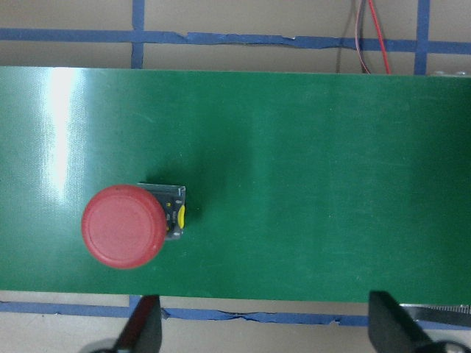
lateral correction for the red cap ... left
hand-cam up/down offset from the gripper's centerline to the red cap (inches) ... up: 1.5
